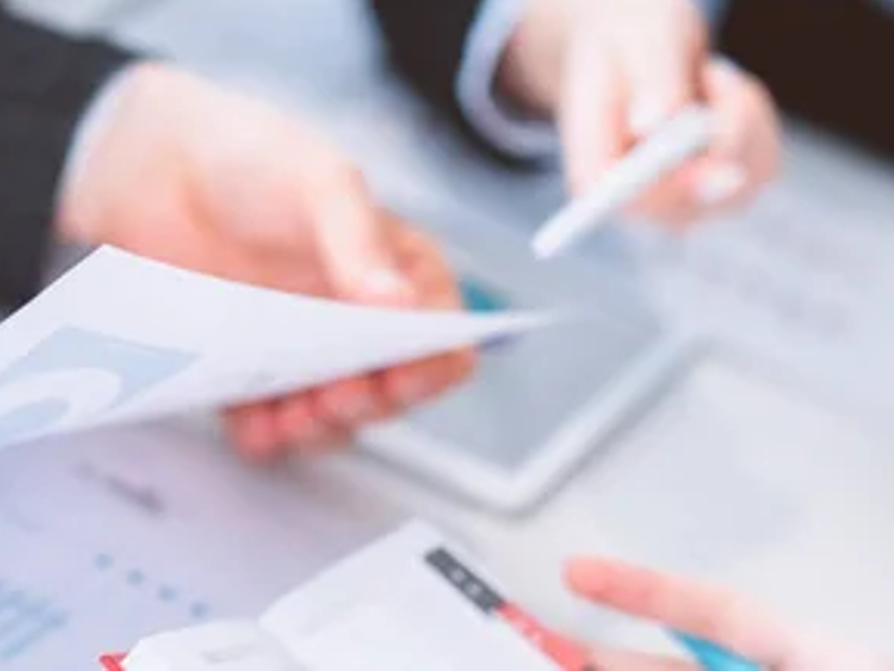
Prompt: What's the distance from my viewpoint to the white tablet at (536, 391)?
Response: around 111.6 cm

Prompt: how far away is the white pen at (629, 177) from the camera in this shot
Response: around 102.9 cm

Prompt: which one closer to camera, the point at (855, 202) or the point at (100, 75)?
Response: the point at (100, 75)

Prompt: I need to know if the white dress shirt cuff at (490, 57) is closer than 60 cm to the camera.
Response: no

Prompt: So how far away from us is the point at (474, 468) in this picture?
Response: around 106.3 cm

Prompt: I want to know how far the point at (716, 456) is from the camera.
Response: around 110.6 cm

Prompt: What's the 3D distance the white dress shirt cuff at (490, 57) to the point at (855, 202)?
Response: around 23.1 cm

